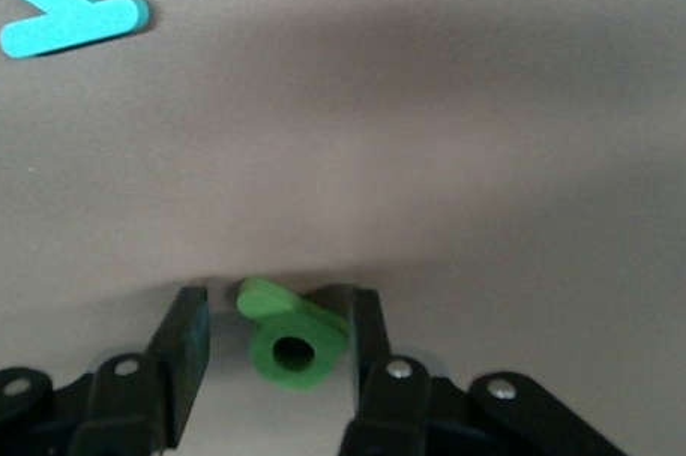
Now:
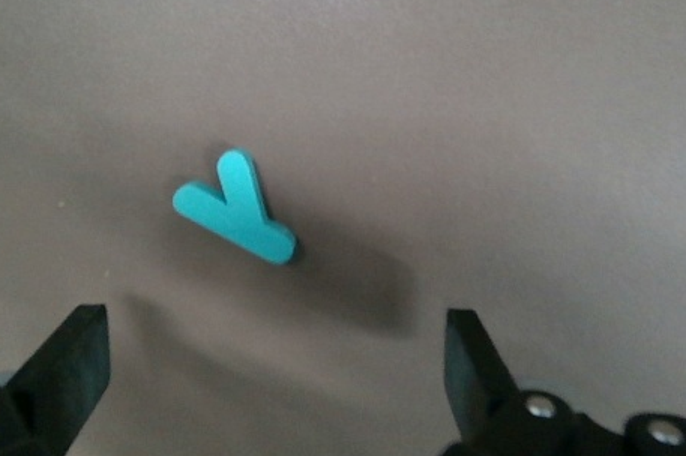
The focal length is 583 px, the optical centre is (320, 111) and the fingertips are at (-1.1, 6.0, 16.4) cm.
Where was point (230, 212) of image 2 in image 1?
[58, 18]
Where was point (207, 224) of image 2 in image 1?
[47, 45]
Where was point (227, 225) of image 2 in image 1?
[64, 31]
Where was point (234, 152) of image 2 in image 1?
out of view
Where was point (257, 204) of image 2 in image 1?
out of view
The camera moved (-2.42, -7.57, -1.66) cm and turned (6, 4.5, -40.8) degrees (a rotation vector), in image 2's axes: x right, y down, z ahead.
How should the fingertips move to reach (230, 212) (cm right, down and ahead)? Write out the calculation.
Same point in image 1: (58, 18)
Lens distortion: small
Without the rotation = (58, 18) rotated by (-6, -4.5, 40.8) degrees = (119, -91)
Shift in y = -91 - 212 = -303 px
Pixels from centre = -91 - 111 = -202 px
Depth = (focal length * move down - pixels from centre * move ahead) / shift = (583 * (-7.57) - (-202) * (-1.66)) / (-303) = (-4413.31 - 335.32) / (-303) = -4748.63 / (-303) = 15.7 cm
Right of the camera = (x - centre x) * depth / focal length = (230 - 320) * 15.7 / 583 = -2.4 cm
Down from the camera = (y - centre y) * depth / focal length = (212 - 111) * 15.7 / 583 = 2.7 cm
From the fingertips = (right, down, depth) - fingertips = (-2.4, 2.7, 15.7) - (-1.1, 6.0, 16.4) = (-1.3, -3.3, -0.7) cm
Between the fingers? no
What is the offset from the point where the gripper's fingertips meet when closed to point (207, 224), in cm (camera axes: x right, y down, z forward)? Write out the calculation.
Same point in image 1: (47, 45)
Lens distortion: small
Without the rotation = (47, 45) rotated by (-6, -4.5, 40.8) degrees = (92, -79)
Shift in y = -79 - 224 = -303 px
Pixels from centre = -79 - 111 = -190 px
Depth = (focal length * move down - pixels from centre * move ahead) / shift = (583 * (-7.57) - (-190) * (-1.66)) / (-303) = (-4413.31 - 315.4) / (-303) = -4728.71 / (-303) = 15.6 cm
Right of the camera = (x - centre x) * depth / focal length = (207 - 320) * 15.6 / 583 = -3.0 cm
Down from the camera = (y - centre y) * depth / focal length = (224 - 111) * 15.6 / 583 = 3.0 cm
From the fingertips = (right, down, depth) - fingertips = (-3.0, 3.0, 15.6) - (-1.1, 6.0, 16.4) = (-1.9, -3.0, -0.8) cm
Between the fingers? no
